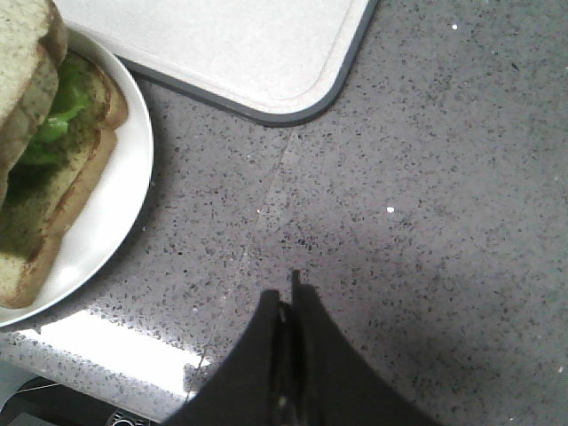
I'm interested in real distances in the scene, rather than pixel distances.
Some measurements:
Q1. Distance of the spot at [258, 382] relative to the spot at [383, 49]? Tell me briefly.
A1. About 10.5 inches apart.

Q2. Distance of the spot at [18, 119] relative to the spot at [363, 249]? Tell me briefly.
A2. About 7.4 inches apart.

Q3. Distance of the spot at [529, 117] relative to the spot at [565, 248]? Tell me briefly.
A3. About 3.4 inches apart.

